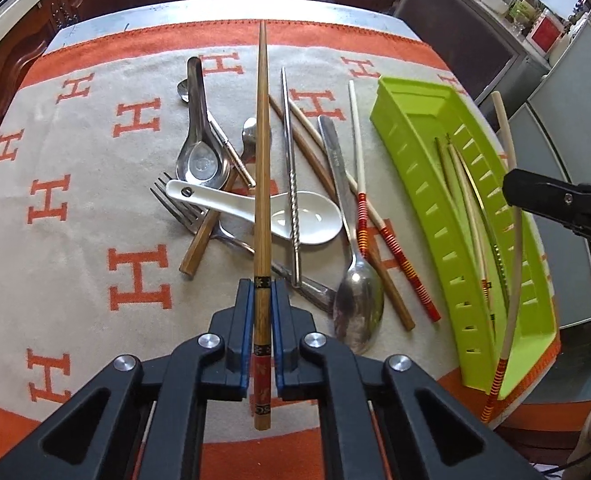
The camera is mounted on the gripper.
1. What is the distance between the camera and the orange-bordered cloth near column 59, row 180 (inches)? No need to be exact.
7 inches
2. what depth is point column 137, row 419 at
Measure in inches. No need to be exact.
2 inches
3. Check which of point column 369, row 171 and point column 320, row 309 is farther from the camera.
point column 369, row 171
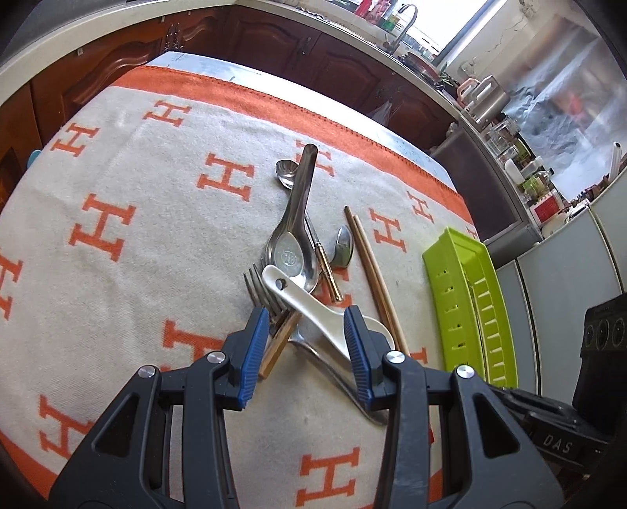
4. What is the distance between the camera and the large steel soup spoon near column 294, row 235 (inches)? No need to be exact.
7 inches
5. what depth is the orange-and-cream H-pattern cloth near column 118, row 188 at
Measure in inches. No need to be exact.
5 inches
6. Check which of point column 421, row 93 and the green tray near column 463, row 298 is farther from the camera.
point column 421, row 93
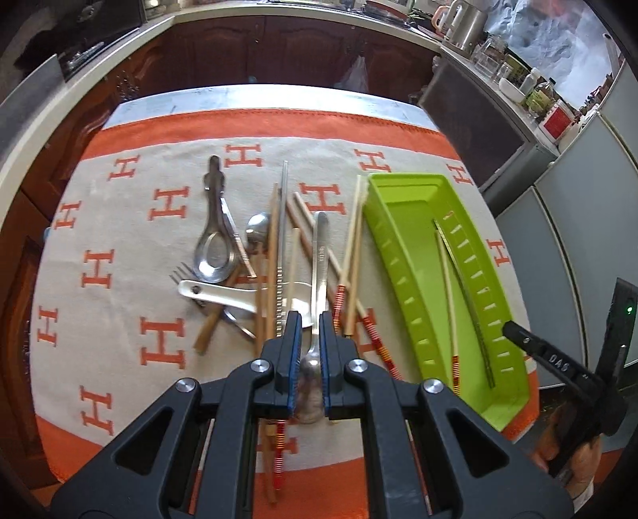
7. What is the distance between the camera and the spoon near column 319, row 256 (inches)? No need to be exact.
9 inches
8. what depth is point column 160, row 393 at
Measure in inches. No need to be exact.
6 inches
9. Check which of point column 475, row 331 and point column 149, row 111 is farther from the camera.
point column 149, row 111
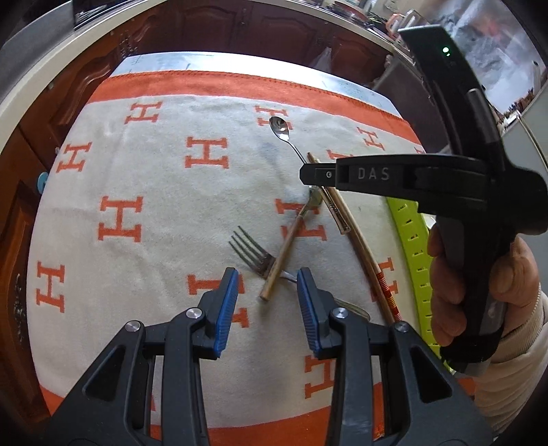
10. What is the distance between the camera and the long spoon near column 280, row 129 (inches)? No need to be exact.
10 inches
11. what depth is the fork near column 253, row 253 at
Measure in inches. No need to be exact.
7 inches
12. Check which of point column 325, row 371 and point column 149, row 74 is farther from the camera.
point column 149, row 74
